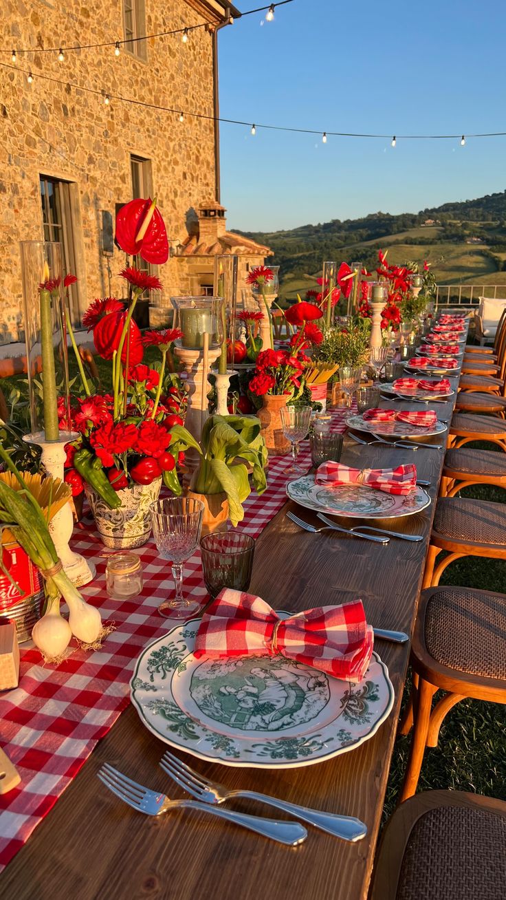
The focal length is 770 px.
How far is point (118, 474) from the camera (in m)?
1.177
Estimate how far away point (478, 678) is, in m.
1.274
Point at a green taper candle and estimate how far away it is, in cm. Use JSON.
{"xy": [49, 367], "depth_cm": 108.4}
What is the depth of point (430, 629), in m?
1.408
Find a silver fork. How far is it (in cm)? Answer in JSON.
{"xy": [166, 806], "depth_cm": 72.0}
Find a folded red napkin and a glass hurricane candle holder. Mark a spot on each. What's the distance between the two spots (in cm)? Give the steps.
Folded red napkin: at (289, 634), depth: about 90.4 cm
Glass hurricane candle holder: at (45, 334), depth: about 109.3 cm
Offset in the image plane: about 51.0 cm
Depth offset = 109.3 - 90.4 = 18.9 cm
Straight-line distance = sqrt(offset in the image plane^2 + depth offset^2) = sqrt(51.0^2 + 18.9^2) = 54.4 cm
